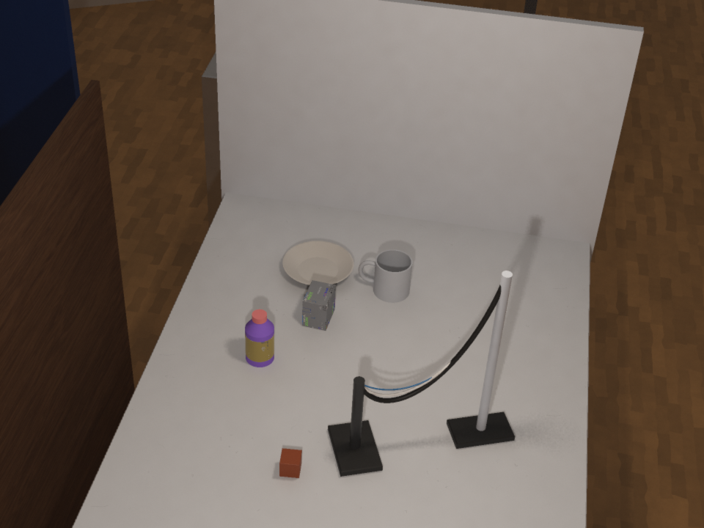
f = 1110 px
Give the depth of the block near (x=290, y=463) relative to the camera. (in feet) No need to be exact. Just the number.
7

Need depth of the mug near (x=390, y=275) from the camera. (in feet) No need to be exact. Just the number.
8

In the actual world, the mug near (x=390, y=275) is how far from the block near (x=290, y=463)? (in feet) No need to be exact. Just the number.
2

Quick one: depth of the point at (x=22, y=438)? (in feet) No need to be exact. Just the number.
8

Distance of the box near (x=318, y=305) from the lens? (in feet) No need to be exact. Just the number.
8

